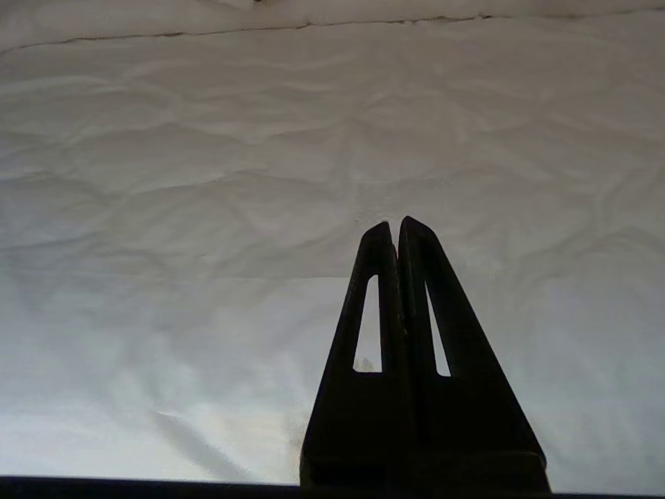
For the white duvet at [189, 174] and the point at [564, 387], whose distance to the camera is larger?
white duvet at [189, 174]
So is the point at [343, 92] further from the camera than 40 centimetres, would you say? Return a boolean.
True
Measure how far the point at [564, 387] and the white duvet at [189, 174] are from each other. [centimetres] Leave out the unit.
49.9
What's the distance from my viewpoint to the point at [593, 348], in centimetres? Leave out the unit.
38.0
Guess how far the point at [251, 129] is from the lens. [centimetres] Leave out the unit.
68.8
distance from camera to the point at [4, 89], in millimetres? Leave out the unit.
836
